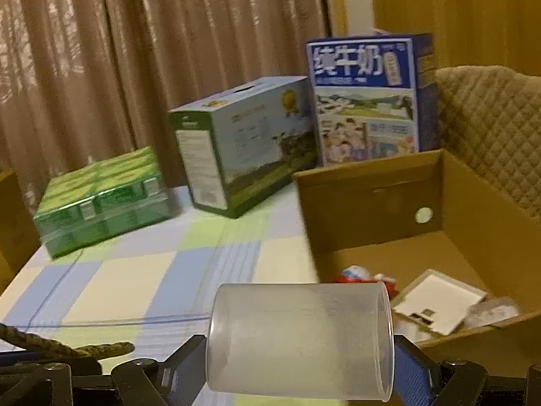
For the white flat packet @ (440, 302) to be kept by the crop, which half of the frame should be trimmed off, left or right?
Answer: left
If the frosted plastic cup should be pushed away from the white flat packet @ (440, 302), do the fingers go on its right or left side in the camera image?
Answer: right
